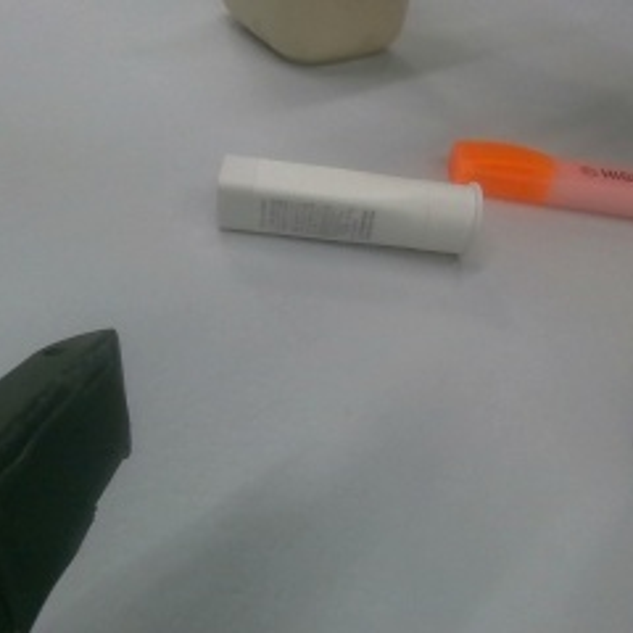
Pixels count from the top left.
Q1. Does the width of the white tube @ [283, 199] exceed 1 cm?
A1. yes

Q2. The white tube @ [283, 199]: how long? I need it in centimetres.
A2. around 8.8 cm

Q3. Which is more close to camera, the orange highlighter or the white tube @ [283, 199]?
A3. the white tube

